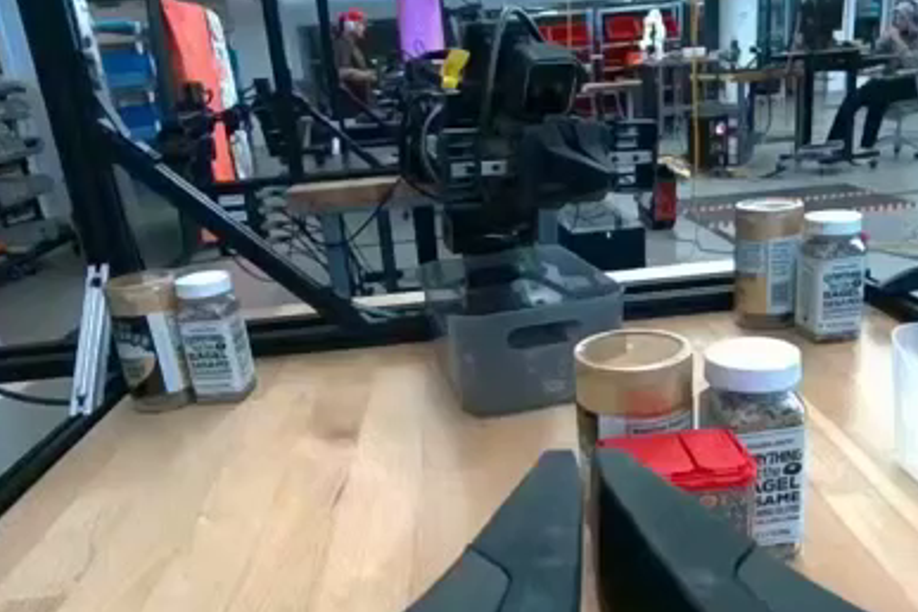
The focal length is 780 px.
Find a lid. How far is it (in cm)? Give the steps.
Position in the image: (750, 361)
Edge pixels: (705, 365), (800, 365)
Size in pixels = 800 - 705 = 95 px
Actual size ~ 4.2 cm
Distance = focal length * actual size / size in pixels = 780 * 4.2 / 95 = 34.5 cm
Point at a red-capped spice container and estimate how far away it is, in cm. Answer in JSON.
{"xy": [698, 459], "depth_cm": 33.2}
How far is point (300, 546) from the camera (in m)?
0.446
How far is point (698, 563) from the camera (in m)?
0.072
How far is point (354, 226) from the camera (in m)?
2.285
